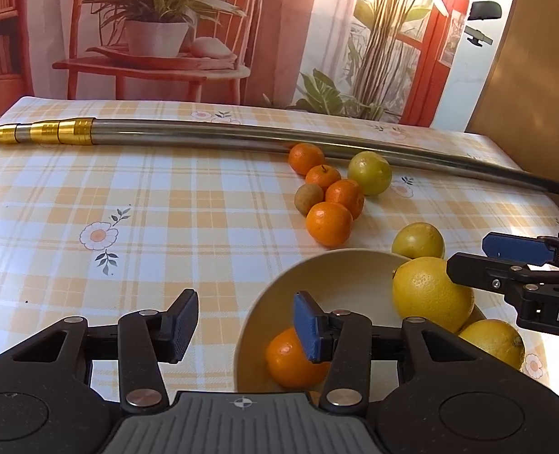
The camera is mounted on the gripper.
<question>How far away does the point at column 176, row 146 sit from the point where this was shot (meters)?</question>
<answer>It's roughly 0.342 meters from the lens.</answer>
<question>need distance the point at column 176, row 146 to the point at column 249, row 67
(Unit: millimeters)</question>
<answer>Roughly 457 millimeters in a straight line.</answer>
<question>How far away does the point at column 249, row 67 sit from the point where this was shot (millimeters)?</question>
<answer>The depth is 706 millimeters.</answer>
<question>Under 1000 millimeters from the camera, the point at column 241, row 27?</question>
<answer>yes</answer>
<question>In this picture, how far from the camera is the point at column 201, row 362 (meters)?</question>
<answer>It's 0.187 meters away.</answer>
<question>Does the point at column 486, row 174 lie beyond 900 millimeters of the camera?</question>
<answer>no</answer>
